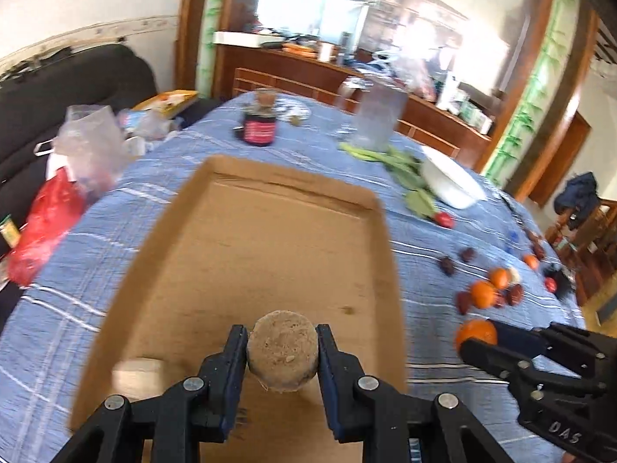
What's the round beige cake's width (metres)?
0.027 m.
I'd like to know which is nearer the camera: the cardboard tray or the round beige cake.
The round beige cake.
